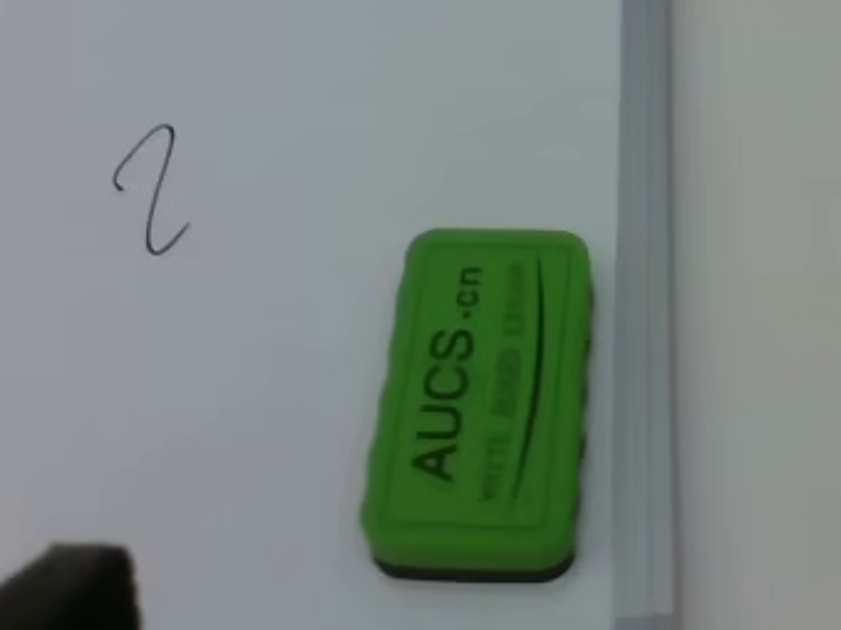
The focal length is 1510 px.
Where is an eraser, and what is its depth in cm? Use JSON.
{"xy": [480, 405], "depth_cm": 43.4}
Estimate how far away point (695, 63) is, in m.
0.552
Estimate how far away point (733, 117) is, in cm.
53.5
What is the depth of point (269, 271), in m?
0.492
